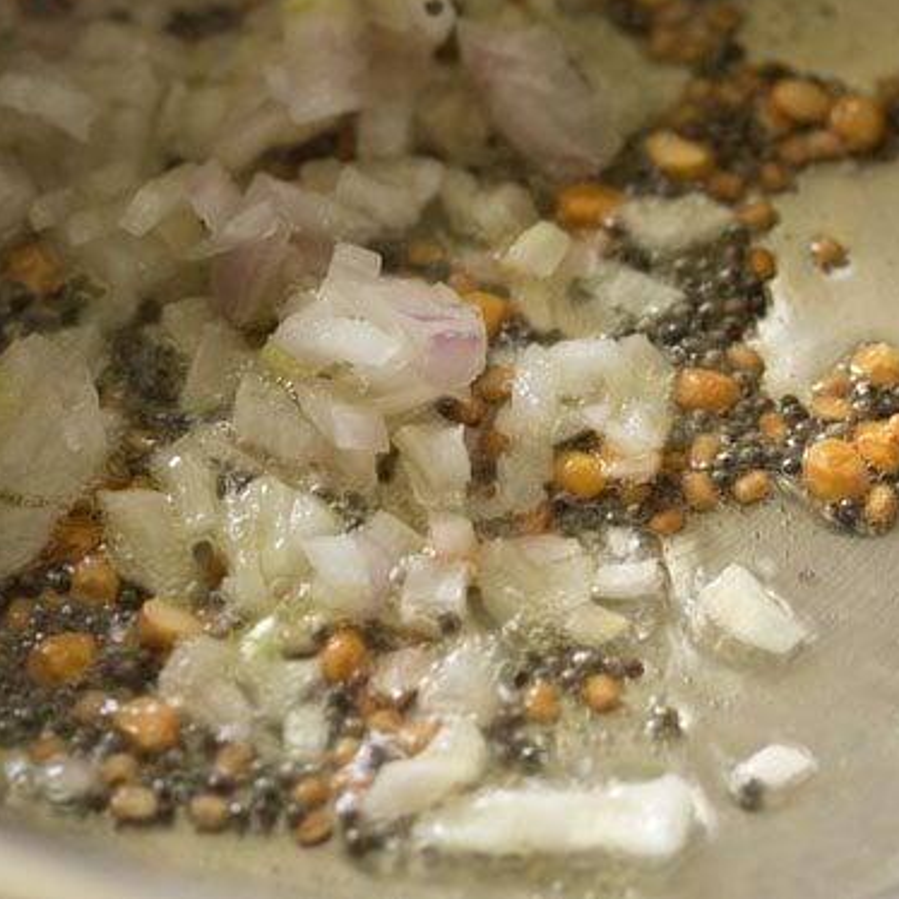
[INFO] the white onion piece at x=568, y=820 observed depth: 26.3 cm
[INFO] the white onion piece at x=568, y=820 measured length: 2.6 cm
